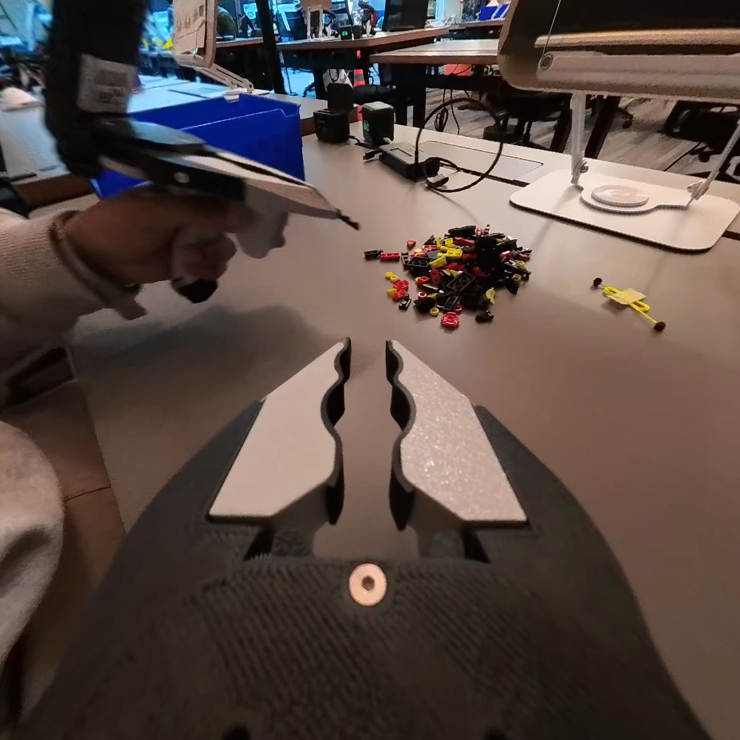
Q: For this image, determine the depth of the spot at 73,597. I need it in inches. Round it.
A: 6 in.
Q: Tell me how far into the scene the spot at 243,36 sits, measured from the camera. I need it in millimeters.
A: Close to 3786 mm.
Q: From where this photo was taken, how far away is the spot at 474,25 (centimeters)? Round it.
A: It's 332 cm away.
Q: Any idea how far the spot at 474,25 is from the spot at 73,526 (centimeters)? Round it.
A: Estimated: 507 cm.
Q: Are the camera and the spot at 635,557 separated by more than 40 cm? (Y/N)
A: N
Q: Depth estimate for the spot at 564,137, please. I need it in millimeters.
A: Roughly 1659 mm from the viewpoint.
